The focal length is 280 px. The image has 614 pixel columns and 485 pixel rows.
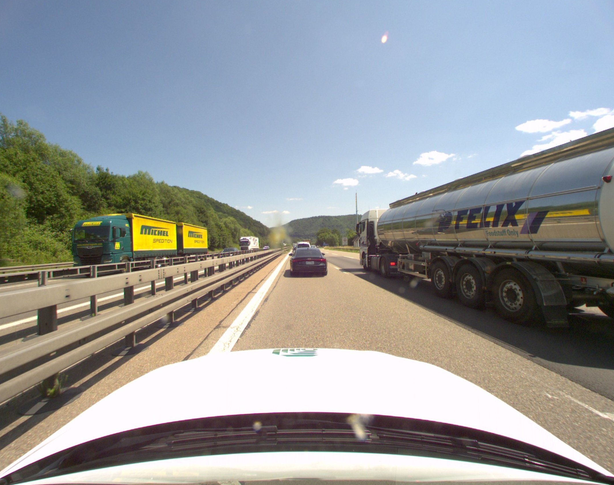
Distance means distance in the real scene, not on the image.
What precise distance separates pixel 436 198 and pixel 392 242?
4.28 m

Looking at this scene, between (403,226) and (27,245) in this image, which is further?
(27,245)

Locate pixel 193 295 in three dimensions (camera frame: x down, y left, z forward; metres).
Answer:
(1.05, 2.31, 5.48)

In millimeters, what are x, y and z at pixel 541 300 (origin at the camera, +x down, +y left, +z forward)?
(973, -3970, 4984)

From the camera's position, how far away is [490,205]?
20.8ft

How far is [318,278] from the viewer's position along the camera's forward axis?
12.6 meters

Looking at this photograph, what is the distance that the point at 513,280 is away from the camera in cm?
553

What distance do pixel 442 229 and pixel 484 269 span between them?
2.27 meters

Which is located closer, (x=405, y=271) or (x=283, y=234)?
(x=405, y=271)

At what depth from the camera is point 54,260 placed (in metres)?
25.8

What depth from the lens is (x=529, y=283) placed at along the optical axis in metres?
5.22

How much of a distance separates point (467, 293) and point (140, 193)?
49120 mm

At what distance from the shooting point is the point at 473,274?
6747 millimetres

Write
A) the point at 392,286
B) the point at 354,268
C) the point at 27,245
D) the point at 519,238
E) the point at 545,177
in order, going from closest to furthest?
the point at 545,177
the point at 519,238
the point at 392,286
the point at 354,268
the point at 27,245

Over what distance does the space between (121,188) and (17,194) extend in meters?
26.2

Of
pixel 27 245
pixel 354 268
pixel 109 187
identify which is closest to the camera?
pixel 354 268

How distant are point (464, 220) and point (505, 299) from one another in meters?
2.18

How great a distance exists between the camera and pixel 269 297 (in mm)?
8112

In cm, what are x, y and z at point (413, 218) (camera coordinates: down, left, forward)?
(-86, -379, 1024)

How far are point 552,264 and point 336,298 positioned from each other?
4624mm

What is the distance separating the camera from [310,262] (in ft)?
43.0

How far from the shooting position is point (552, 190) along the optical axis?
16.2ft
